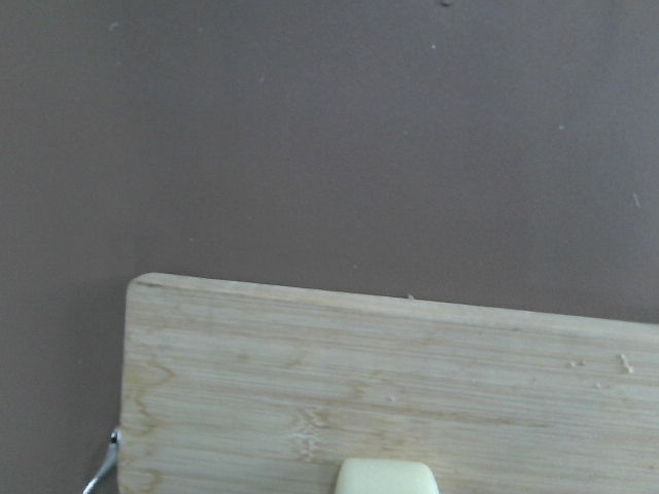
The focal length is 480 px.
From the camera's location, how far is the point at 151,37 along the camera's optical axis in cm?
18.5

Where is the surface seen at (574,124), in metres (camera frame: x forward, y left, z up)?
(0.183, -0.094, 0.047)

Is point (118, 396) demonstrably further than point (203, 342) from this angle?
Yes

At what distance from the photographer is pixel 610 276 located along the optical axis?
0.617 feet

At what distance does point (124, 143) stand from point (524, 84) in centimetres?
15.8

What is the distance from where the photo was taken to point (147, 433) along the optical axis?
180mm

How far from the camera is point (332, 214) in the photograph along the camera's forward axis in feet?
0.621

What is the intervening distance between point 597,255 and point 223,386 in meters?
0.153

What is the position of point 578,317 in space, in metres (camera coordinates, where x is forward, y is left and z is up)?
(0.189, -0.098, -0.029)

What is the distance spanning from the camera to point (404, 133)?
186 millimetres

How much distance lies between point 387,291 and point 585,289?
0.078 meters

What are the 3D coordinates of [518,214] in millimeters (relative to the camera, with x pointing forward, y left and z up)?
(187, -74, 12)

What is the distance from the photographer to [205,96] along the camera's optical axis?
186 mm

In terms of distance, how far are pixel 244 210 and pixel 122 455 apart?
105 mm

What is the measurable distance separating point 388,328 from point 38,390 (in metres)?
0.150

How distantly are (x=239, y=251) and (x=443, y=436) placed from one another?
10.5cm

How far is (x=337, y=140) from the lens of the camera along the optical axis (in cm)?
18.7

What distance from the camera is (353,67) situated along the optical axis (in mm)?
184

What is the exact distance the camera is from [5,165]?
191mm
